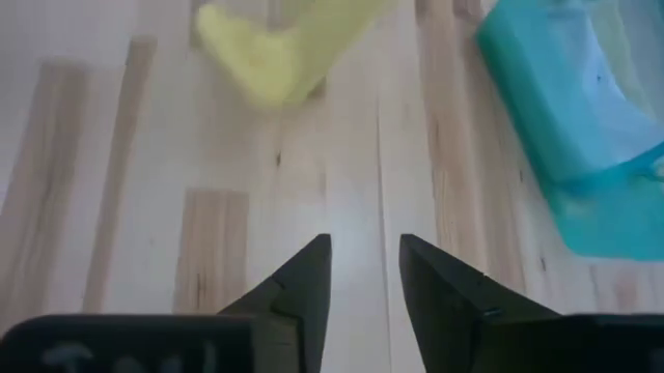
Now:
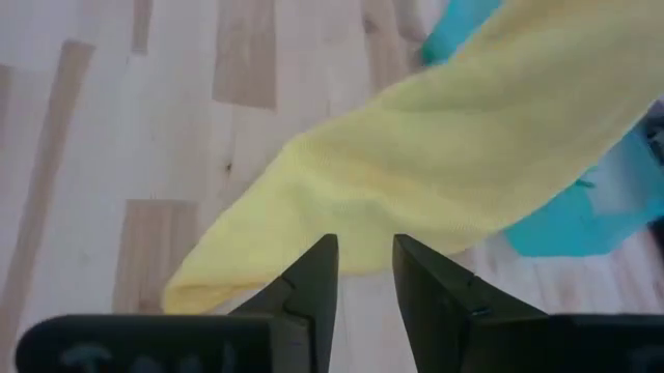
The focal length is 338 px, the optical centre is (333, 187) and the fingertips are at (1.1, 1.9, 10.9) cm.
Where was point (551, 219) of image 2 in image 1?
[610, 218]
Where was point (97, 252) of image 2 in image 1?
[162, 235]
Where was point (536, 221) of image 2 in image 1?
[591, 215]
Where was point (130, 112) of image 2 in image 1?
[188, 106]
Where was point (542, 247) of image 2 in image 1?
[597, 246]
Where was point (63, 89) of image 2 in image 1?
[131, 85]
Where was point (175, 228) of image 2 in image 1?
[229, 216]
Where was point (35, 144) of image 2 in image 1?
[109, 137]
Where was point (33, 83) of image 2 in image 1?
[106, 80]
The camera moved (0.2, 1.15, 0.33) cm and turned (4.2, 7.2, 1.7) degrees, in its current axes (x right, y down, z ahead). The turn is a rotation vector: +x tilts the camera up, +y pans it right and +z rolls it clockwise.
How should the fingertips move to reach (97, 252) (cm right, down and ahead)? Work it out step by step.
In image 1: (162, 235)
Lens distortion: small
Corrected for the turn = (162, 235) rotated by (-4.2, -7.2, -1.7) degrees = (104, 272)
Shift in y = 272 - 252 = 20 px
Pixels from centre = 272 - 187 = 85 px
Depth = (focal length · move down - pixels from centre · move ahead) / shift = (338 · 1.15 - 85 · 0.33) / 20 = (388.7 - 28.05) / 20 = 360.65 / 20 = 18.0 cm
Right of the camera ≈ -12.7 cm
Down from the camera ≈ 3.5 cm
From the fingertips = (right, down, depth) - fingertips = (-12.7, 3.5, 18.0) - (1.1, 1.9, 10.9) = (-13.8, 1.6, 7.1) cm
Between the fingers? no
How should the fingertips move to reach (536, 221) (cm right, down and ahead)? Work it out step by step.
In image 1: (591, 215)
Lens distortion: small
Corrected for the turn = (591, 215) rotated by (-4.2, -7.2, -1.7) degrees = (532, 230)
Shift in y = 230 - 221 = 9 px, too small to triangulate
Depth ≈ 27.8 cm
Right of the camera ≈ 16.9 cm
Down from the camera ≈ 2.8 cm
From the fingertips = (right, down, depth) - fingertips = (16.9, 2.8, 27.8) - (1.1, 1.9, 10.9) = (15.8, 0.9, 16.9) cm
Between the fingers? no
